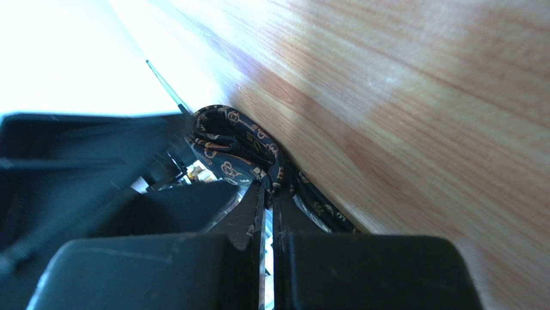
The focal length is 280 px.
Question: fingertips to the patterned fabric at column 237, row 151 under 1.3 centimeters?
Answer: No

